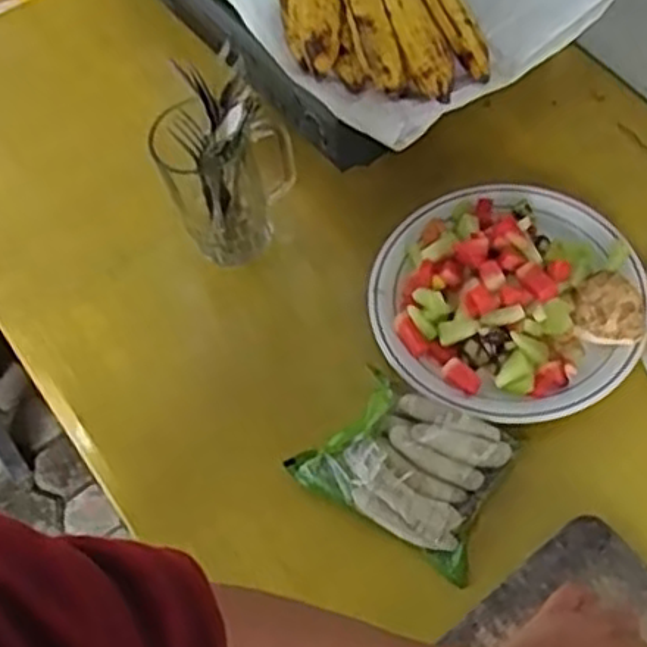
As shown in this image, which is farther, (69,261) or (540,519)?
(69,261)

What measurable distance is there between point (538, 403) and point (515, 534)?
0.327 feet

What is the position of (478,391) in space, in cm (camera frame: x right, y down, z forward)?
(12.0, 5.3, 66.0)

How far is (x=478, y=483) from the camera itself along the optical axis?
62.1 centimetres

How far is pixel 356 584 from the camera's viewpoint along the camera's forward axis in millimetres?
633

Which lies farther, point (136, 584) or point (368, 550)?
point (368, 550)

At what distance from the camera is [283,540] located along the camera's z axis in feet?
2.151

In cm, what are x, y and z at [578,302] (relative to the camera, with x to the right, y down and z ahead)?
(20.2, -1.7, 67.4)

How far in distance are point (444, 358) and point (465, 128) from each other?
0.274 metres

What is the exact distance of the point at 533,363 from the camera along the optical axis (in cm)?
65.4

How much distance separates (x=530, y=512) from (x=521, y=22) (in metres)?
0.400

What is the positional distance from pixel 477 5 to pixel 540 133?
0.141 metres

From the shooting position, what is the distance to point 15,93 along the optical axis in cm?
88.6

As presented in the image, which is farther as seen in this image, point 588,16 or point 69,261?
point 69,261

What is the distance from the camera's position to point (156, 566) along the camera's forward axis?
339 millimetres

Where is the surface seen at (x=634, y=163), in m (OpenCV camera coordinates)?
(0.289, -0.148, 0.788)

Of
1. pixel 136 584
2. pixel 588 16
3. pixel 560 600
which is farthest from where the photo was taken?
pixel 588 16

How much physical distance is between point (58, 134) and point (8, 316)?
0.196 metres

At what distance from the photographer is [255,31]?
77.5cm

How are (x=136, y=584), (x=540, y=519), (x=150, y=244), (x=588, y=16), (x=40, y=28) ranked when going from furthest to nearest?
(x=40, y=28), (x=150, y=244), (x=588, y=16), (x=540, y=519), (x=136, y=584)

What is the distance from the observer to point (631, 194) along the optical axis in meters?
0.778

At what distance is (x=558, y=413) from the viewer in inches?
25.50

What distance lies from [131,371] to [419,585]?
291mm
